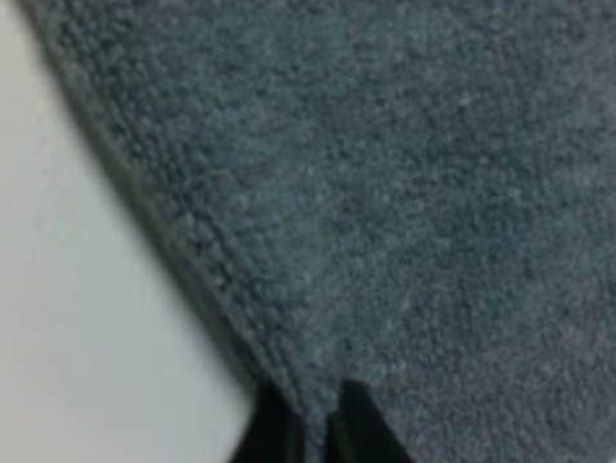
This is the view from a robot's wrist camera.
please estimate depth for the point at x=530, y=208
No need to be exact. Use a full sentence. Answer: In camera coordinates, the point at x=530, y=208 has a depth of 5 inches.
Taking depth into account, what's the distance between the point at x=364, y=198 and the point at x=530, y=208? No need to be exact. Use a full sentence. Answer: The distance of the point at x=364, y=198 from the point at x=530, y=208 is about 1 inch.
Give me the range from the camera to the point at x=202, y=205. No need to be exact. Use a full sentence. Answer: As far as I can tell, the point at x=202, y=205 is 4 inches from the camera.
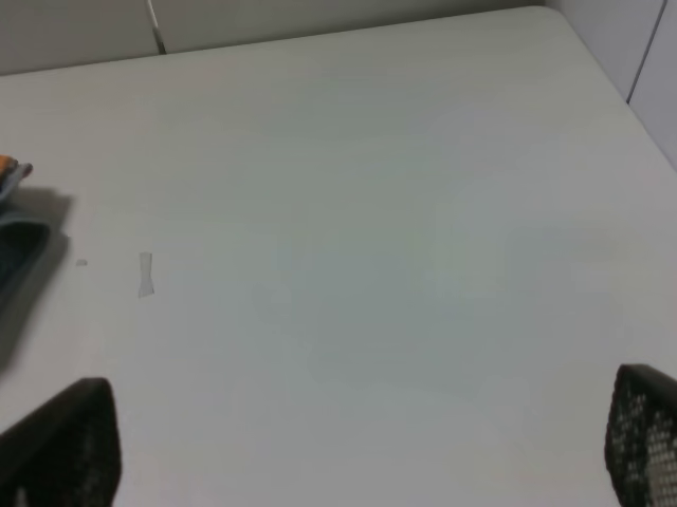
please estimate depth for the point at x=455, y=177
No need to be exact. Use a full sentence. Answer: In camera coordinates, the point at x=455, y=177 has a depth of 21 inches.
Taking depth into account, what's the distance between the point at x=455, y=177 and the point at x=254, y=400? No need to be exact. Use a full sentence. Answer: The distance of the point at x=455, y=177 from the point at x=254, y=400 is about 10 inches.
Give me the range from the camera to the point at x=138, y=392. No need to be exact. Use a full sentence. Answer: As far as I can tell, the point at x=138, y=392 is 16 inches from the camera.
